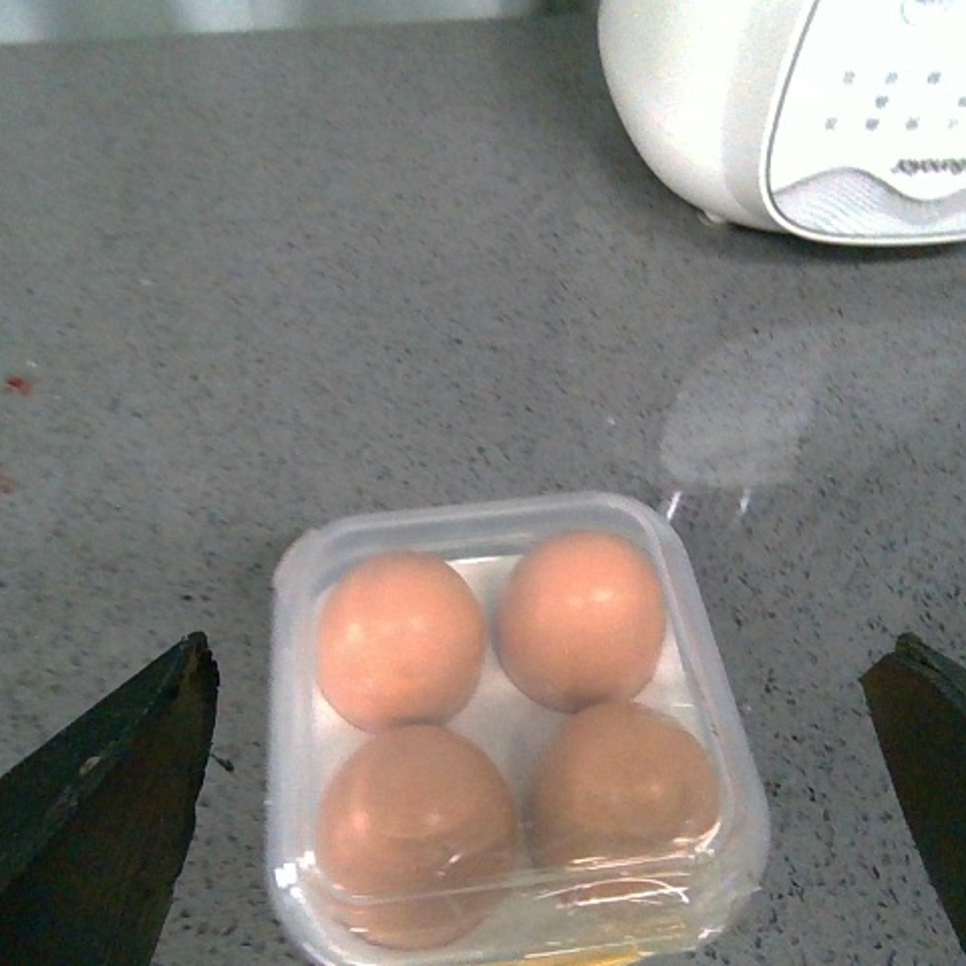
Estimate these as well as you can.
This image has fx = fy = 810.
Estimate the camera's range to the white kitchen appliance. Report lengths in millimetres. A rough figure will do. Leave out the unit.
286

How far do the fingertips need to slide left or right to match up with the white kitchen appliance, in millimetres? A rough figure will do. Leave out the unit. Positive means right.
127

